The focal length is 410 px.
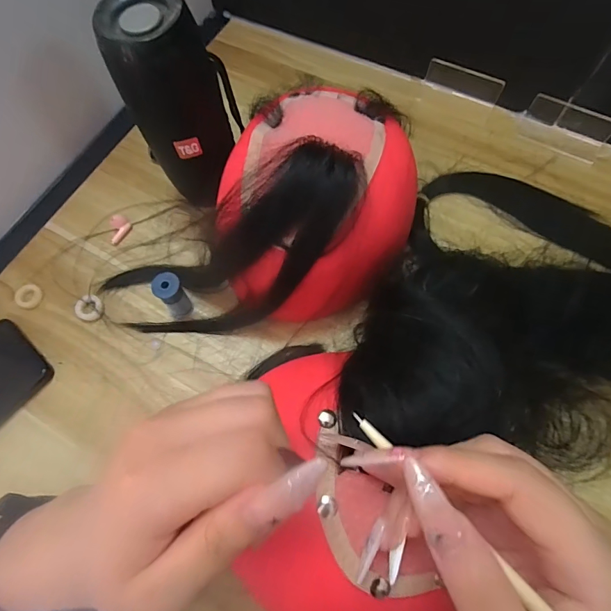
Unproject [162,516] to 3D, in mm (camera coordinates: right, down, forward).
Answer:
(-47, 69, 134)

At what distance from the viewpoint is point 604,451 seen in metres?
0.32

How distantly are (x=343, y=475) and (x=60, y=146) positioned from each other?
42.1 cm

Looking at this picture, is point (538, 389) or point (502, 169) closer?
point (538, 389)

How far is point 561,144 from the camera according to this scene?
1.423 feet

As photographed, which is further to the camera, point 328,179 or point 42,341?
point 42,341

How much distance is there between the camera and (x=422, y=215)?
1.315 feet

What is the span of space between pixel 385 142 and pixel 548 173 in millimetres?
228

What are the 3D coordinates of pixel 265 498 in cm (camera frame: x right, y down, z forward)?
(-1.3, 6.2, 13.5)

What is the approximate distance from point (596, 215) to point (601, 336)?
12.5cm

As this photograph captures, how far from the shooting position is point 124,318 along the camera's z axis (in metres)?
0.36

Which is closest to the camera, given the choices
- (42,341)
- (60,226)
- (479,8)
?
(42,341)

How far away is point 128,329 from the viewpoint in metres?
0.36

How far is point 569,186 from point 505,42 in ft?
1.00

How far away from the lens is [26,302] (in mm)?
366

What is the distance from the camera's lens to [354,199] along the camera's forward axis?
0.27 m

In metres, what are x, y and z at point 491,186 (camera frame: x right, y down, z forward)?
(0.187, -0.121, 0.418)

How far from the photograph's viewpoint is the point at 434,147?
0.43 meters

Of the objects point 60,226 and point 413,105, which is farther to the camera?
point 413,105

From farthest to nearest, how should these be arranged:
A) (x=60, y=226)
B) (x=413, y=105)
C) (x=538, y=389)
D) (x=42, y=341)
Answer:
(x=413, y=105) > (x=60, y=226) > (x=42, y=341) > (x=538, y=389)

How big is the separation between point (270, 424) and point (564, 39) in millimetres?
664

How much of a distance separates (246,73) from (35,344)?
370mm

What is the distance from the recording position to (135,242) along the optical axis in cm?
38.9
